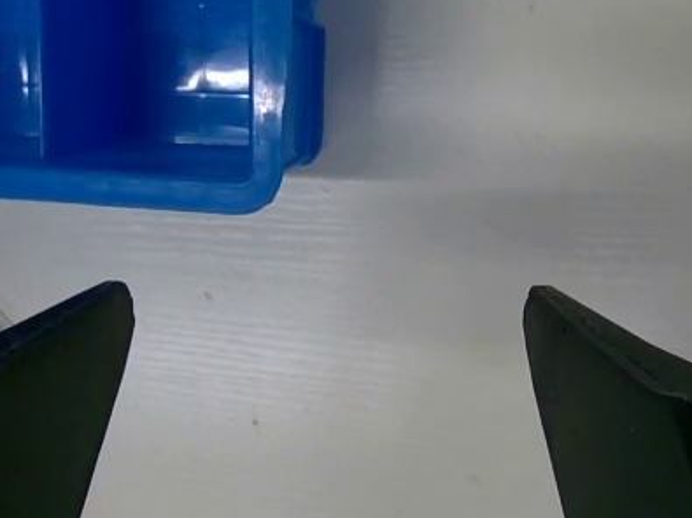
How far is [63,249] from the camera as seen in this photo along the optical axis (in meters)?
0.31

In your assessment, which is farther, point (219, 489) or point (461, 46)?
point (219, 489)

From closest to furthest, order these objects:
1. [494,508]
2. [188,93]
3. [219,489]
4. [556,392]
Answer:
[556,392] < [188,93] < [494,508] < [219,489]

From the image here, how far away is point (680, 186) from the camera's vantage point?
259 millimetres

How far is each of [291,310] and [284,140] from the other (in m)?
0.12

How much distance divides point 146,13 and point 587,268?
207 millimetres

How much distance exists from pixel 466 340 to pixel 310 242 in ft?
0.25

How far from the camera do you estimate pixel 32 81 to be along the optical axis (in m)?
0.29

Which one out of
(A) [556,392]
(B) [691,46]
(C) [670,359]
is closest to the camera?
(C) [670,359]

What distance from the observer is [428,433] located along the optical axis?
0.30 m

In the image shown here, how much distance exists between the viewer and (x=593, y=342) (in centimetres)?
10.9

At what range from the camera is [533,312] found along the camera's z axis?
0.473 ft

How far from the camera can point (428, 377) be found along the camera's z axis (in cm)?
29.7

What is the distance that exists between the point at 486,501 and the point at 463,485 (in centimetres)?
1.2

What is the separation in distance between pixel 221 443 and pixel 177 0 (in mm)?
197

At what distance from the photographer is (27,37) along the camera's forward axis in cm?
28.6

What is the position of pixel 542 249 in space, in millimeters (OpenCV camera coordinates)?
(78, -4, 274)

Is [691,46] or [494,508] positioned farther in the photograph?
[494,508]

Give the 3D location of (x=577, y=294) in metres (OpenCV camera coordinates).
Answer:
(0.093, 0.014, 0.276)

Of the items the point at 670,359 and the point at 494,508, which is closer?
the point at 670,359

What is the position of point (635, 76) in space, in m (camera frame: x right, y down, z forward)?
(0.108, -0.069, 0.252)

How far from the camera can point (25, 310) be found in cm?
32.3

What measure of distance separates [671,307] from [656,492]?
0.672 feet
